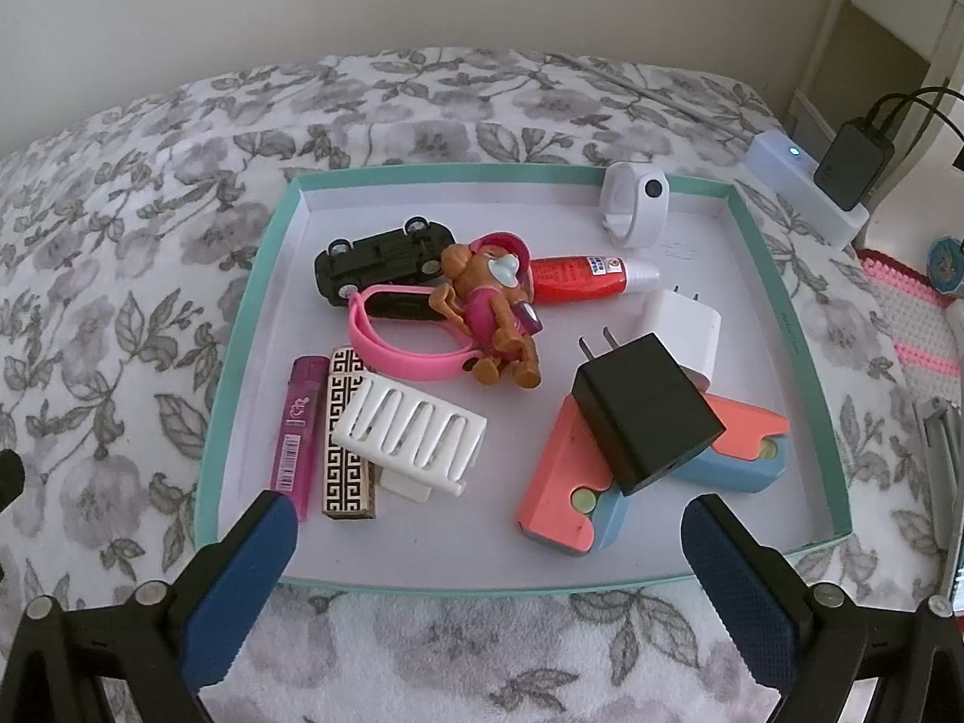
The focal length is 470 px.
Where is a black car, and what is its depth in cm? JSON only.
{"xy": [403, 254], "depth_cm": 23.2}
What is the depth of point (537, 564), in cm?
18.0
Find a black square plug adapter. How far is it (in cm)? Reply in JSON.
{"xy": [647, 414], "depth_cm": 16.0}
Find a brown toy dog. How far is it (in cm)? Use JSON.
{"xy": [478, 301], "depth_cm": 20.0}
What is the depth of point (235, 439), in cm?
19.5
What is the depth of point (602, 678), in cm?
15.6
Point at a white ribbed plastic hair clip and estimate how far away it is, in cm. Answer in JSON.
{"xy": [408, 431], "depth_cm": 16.1}
